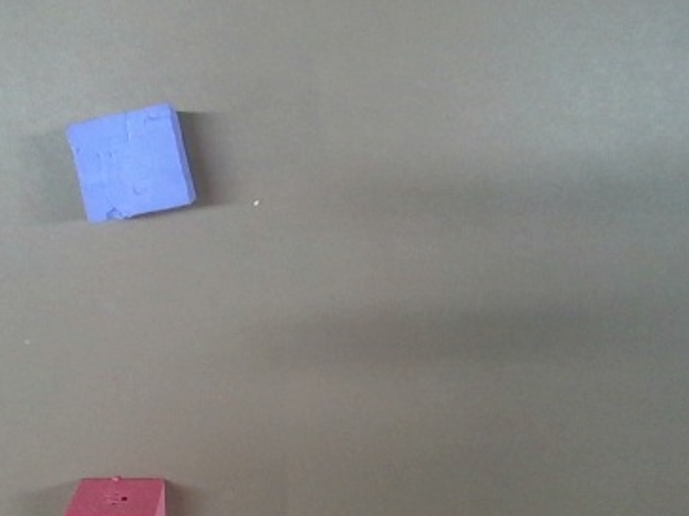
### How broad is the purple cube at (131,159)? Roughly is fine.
0.06 m

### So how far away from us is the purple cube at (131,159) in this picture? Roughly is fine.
0.43 m

